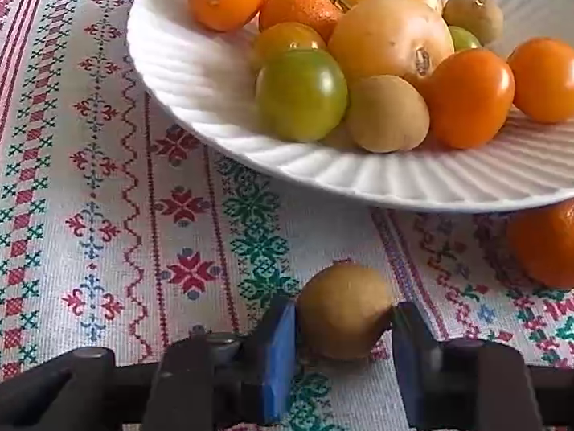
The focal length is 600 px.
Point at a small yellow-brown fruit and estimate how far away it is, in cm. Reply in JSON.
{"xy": [344, 306], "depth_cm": 14.8}
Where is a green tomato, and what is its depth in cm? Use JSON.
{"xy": [300, 85], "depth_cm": 18.3}
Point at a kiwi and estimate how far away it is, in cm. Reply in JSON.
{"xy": [389, 117], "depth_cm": 19.3}
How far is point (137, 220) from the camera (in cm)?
19.5
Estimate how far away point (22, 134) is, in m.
0.212
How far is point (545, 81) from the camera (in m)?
0.205
